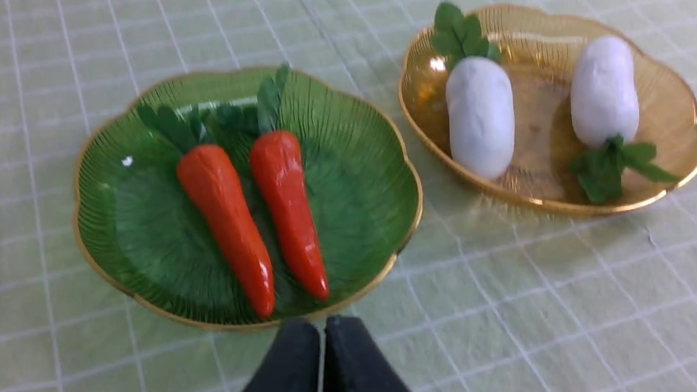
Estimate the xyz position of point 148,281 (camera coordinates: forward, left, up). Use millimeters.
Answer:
(450, 136, -58)

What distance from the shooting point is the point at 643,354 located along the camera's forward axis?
0.46 m

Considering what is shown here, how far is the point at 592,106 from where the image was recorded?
562 mm

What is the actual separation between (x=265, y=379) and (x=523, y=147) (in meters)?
0.52

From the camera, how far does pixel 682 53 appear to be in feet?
2.35

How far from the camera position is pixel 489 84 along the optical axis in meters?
0.55

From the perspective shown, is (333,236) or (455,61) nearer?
(333,236)

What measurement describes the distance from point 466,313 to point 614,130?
8.12 inches

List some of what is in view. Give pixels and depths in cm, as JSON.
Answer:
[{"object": "carrots", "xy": [225, 221], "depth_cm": 45.8}, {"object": "radishes", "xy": [480, 115], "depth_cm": 52.7}]

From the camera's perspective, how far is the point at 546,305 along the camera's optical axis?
1.574 feet

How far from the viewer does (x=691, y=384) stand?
452 mm

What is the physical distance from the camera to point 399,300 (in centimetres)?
46.7

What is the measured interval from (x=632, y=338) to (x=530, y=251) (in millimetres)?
89

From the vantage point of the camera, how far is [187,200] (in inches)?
19.80

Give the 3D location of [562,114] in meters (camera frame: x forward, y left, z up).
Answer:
(0.619, -0.192, 0.074)

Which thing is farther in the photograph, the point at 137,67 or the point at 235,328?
the point at 137,67

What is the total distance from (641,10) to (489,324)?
47.8 cm

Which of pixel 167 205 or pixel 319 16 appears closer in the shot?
pixel 167 205
